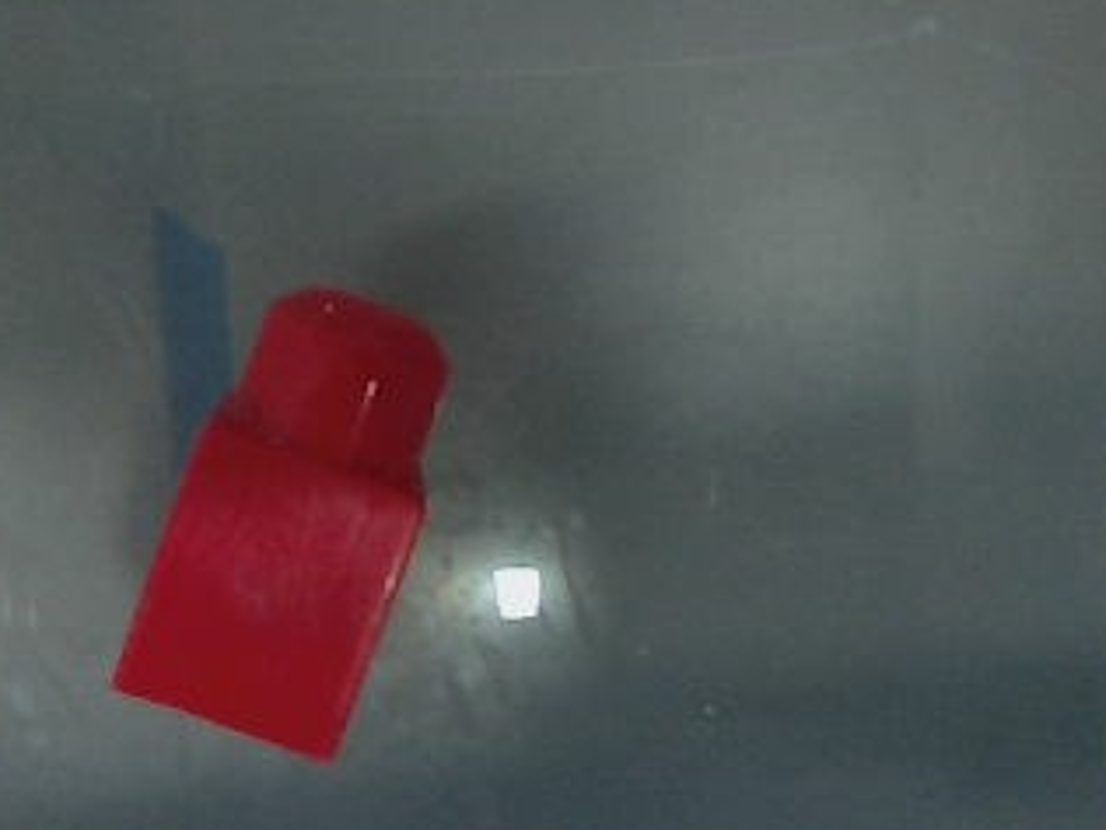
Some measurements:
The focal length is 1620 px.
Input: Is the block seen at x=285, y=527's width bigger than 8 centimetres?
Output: no
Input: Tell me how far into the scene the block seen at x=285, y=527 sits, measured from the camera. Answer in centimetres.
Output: 20.8 centimetres
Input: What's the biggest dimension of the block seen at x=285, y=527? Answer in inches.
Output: 2.3 inches
